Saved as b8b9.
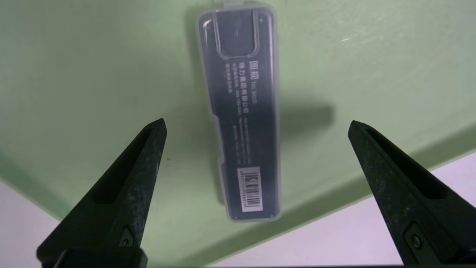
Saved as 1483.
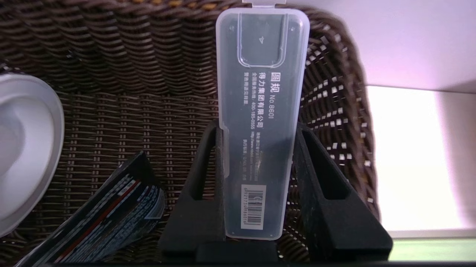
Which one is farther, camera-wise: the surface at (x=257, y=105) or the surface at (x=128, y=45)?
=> the surface at (x=128, y=45)
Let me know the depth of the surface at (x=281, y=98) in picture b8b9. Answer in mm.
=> 136 millimetres
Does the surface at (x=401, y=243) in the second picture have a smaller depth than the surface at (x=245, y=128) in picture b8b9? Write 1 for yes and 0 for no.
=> 0
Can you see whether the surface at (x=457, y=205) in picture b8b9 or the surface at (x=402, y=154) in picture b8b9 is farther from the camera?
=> the surface at (x=402, y=154) in picture b8b9
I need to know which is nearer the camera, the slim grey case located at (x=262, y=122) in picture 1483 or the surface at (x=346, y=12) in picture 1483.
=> the slim grey case located at (x=262, y=122) in picture 1483
